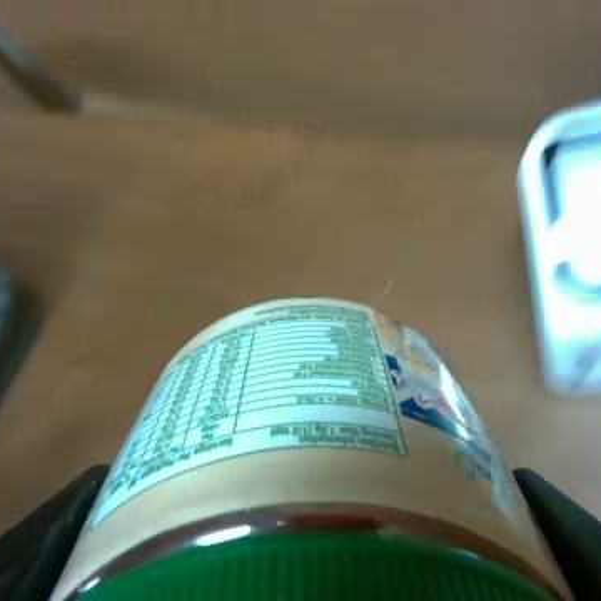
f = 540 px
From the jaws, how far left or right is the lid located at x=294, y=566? 0.3 centimeters to the left
